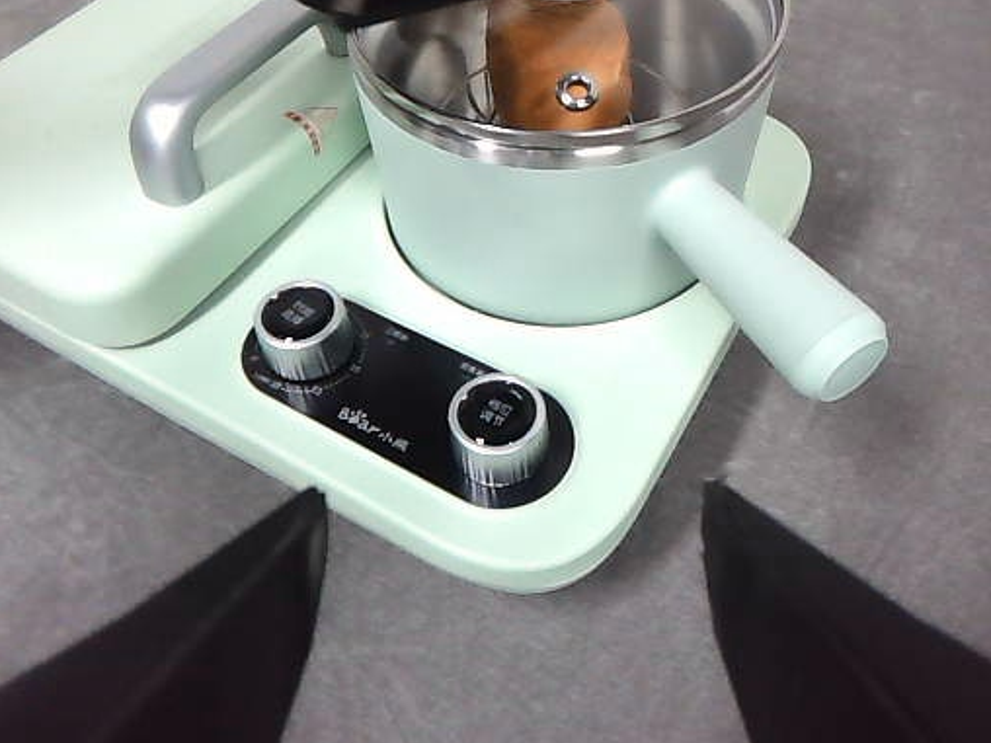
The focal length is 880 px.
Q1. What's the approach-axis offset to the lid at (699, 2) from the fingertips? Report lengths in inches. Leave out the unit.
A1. 10.3

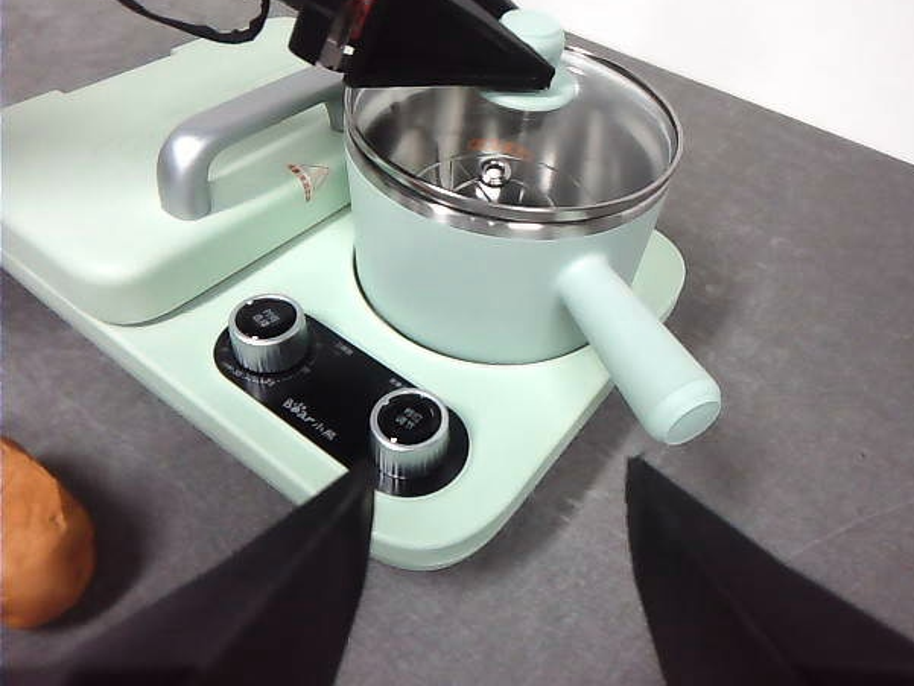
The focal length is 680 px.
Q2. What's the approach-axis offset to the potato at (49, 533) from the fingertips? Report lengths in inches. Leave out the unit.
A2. 4.5

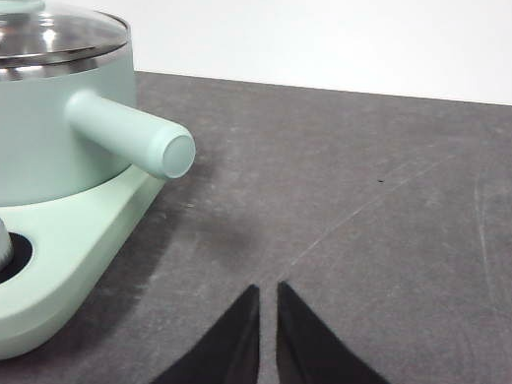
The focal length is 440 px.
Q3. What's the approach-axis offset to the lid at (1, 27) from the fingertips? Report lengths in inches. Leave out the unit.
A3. 6.9

